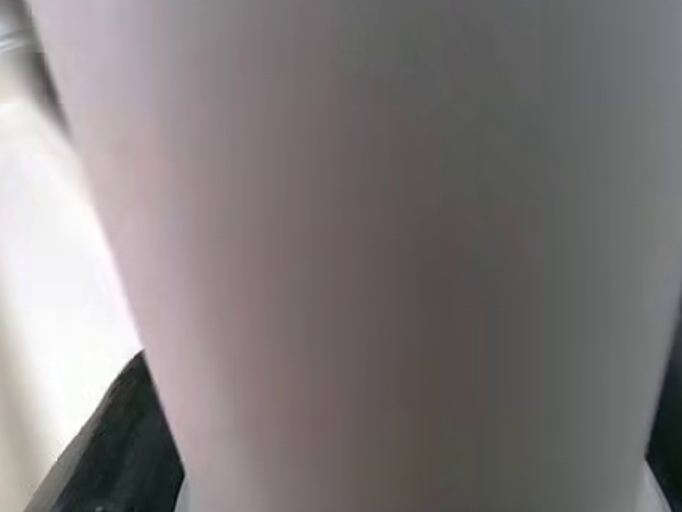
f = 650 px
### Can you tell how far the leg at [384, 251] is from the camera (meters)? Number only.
0.049

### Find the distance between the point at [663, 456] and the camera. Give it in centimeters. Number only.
6.3

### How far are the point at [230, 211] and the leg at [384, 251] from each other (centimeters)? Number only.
1.2

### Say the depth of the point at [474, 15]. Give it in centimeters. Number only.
4.3

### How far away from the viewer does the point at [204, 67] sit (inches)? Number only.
1.7

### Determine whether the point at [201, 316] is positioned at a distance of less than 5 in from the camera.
yes

